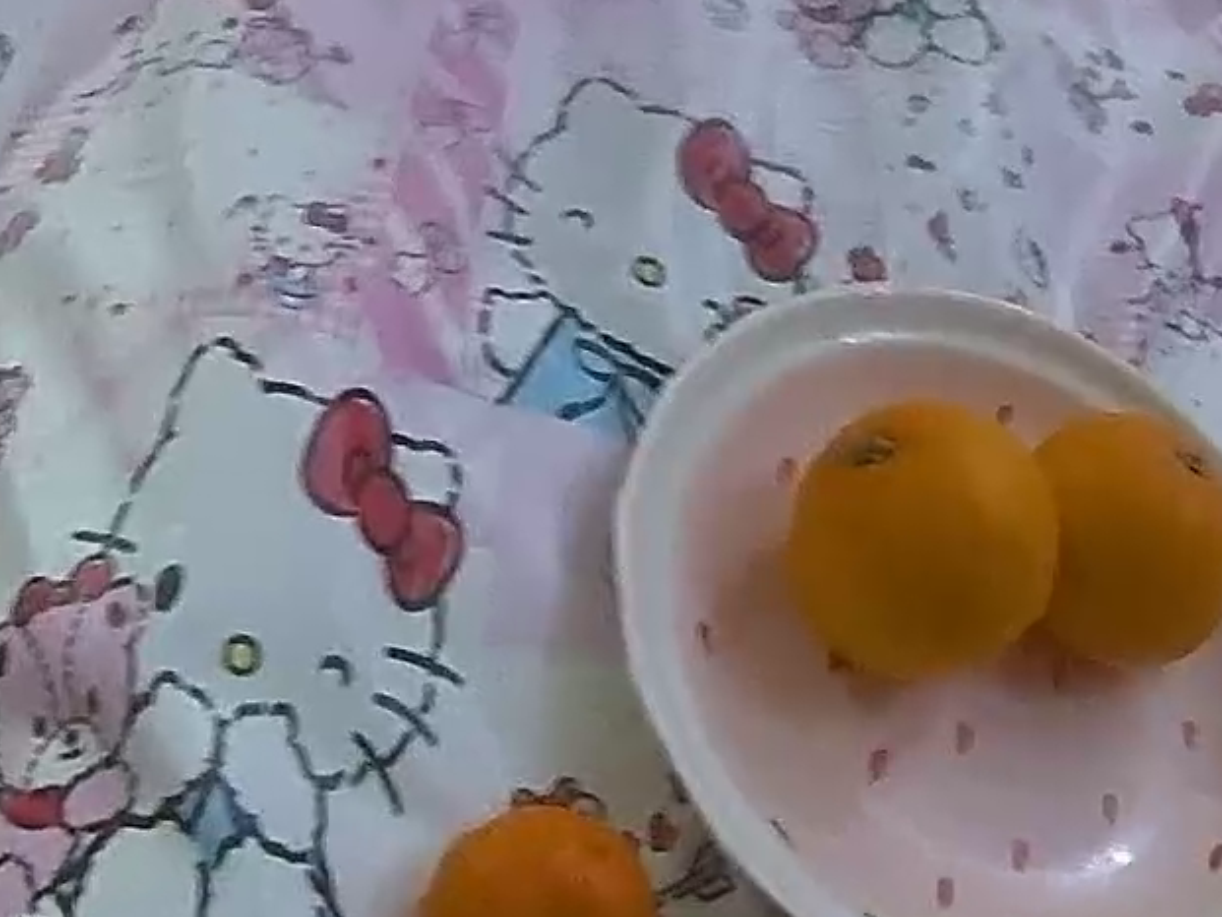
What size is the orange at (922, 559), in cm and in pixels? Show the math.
Actual span ≈ 5.9 cm
Edge pixels: (892, 404), (945, 672)
Span in pixels = √((945 - 892)² + (672 - 404)²) = 273 px
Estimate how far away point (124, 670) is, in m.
0.222
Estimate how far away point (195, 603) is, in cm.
22.9
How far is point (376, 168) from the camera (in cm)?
29.5
